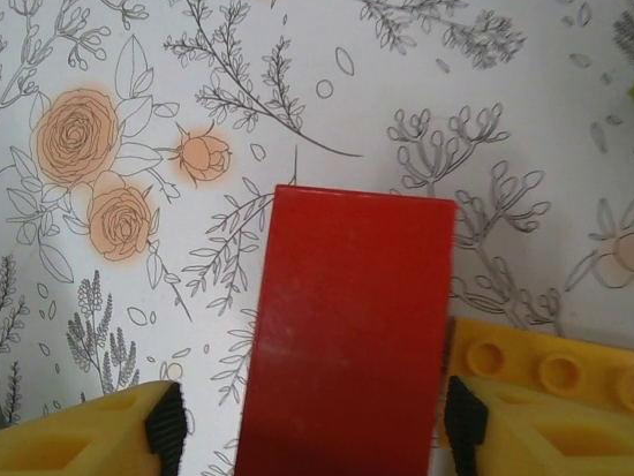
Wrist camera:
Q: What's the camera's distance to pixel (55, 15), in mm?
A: 181 mm
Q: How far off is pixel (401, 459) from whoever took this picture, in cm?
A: 7.1 cm
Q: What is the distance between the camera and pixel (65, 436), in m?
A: 0.069 m
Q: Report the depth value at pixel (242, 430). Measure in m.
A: 0.077 m
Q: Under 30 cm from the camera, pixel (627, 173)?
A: yes
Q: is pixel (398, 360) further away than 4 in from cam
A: no
